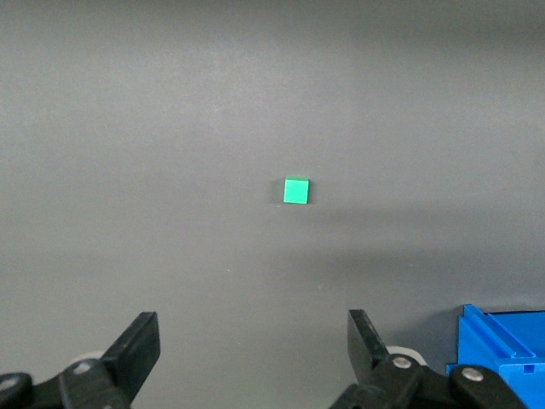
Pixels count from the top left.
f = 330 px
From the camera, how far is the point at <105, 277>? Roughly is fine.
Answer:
around 582 mm
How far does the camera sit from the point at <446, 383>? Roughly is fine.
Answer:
around 101 mm
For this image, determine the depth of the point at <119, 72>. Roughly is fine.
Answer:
around 508 mm
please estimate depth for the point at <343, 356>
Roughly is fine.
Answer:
around 589 mm
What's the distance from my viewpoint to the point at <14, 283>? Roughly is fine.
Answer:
around 595 mm
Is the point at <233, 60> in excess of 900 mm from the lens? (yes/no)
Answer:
no
